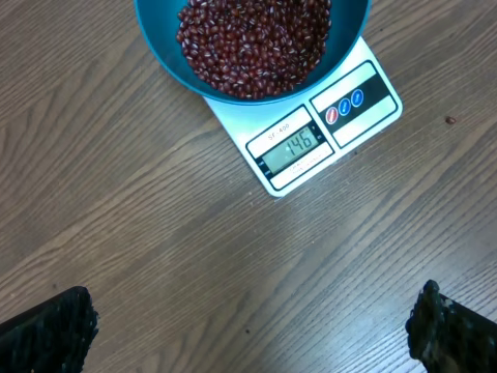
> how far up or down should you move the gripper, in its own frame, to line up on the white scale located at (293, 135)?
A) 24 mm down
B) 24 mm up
A
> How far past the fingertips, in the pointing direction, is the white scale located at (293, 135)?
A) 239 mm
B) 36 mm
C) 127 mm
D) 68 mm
A
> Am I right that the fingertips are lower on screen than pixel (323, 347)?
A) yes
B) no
B
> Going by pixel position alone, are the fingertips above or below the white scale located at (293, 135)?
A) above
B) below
B
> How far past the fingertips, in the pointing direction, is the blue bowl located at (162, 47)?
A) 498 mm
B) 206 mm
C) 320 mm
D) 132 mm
B
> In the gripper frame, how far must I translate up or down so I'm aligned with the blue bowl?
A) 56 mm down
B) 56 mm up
B
